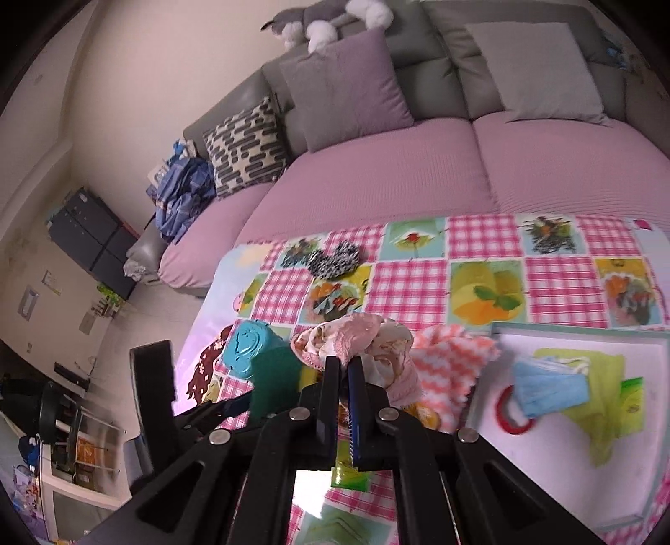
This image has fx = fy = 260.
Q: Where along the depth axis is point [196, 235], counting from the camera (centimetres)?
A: 103.0 cm.
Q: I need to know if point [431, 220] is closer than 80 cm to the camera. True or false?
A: True.
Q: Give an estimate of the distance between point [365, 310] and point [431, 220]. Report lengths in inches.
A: 8.1 in.
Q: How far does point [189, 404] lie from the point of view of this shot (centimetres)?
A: 45.8 cm.
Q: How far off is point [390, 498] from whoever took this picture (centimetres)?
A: 23.1 cm.
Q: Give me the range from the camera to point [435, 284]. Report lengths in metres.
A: 0.367 m.
